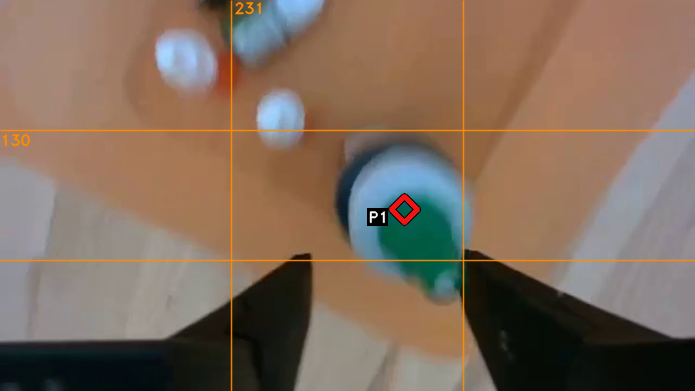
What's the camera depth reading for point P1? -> 7.7 centimeters
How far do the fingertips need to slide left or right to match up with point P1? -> Right by 0.2 centimeters
